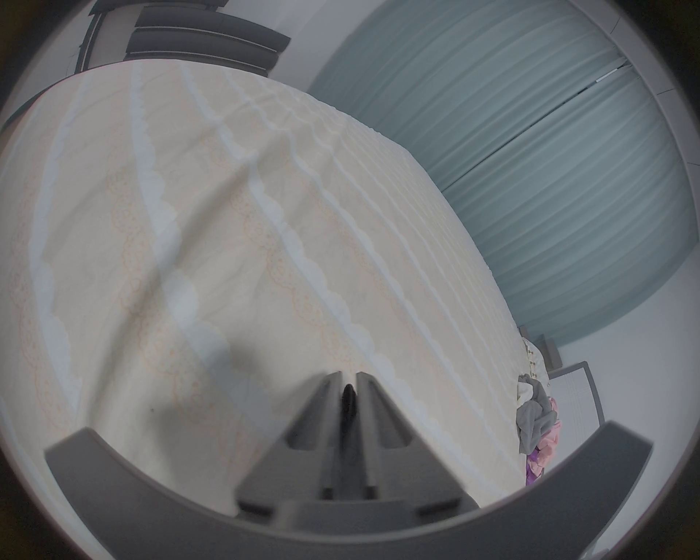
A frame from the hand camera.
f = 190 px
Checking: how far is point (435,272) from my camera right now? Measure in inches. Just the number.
11.4
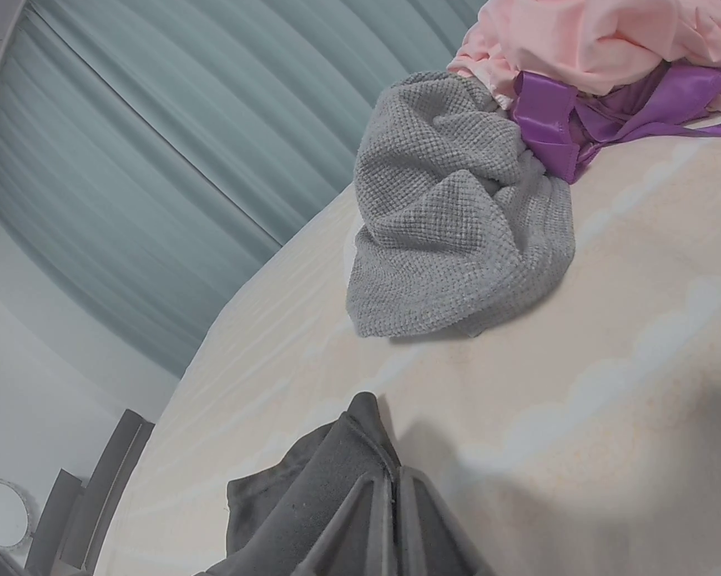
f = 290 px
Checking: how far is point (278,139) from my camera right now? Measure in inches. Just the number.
48.6
